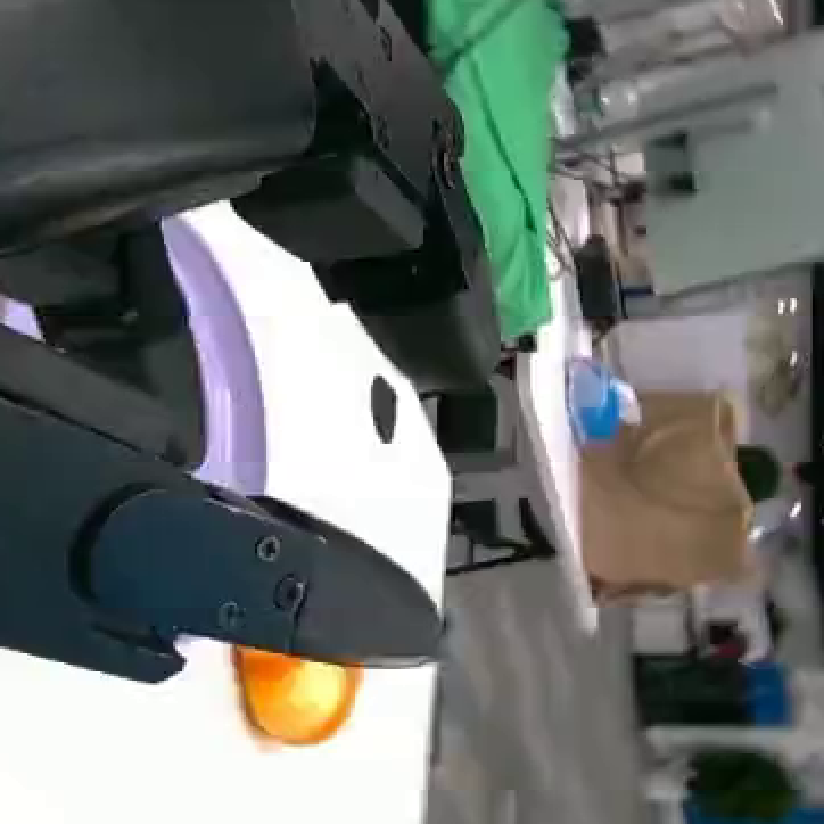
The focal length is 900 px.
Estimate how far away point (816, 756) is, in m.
5.126
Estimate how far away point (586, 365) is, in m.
1.303
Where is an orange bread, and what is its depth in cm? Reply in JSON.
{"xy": [290, 695], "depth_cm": 45.7}
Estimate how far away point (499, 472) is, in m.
1.241
